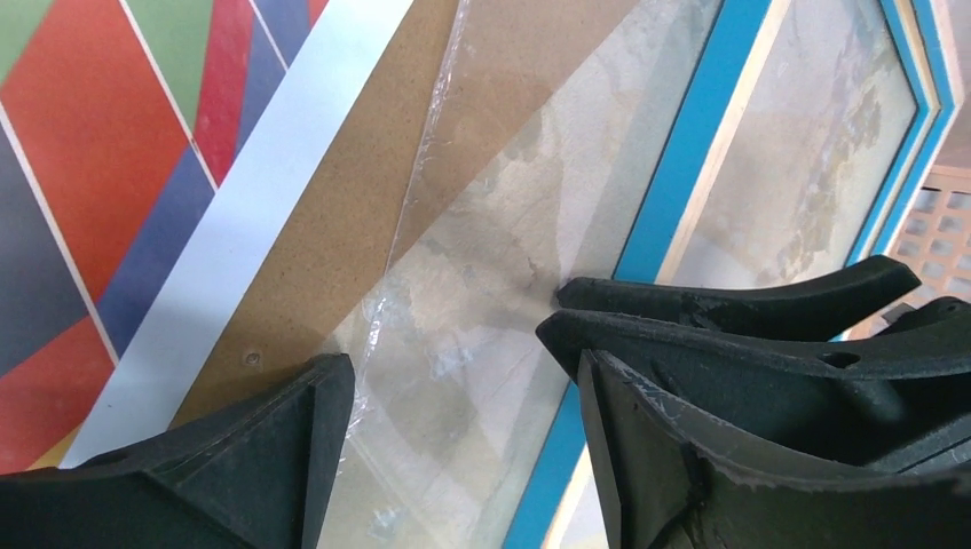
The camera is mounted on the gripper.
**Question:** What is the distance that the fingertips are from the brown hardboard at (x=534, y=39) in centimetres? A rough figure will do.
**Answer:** From the end effector fingertips to the brown hardboard it is 10 cm.

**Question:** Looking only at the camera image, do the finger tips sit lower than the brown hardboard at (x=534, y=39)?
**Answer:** Yes.

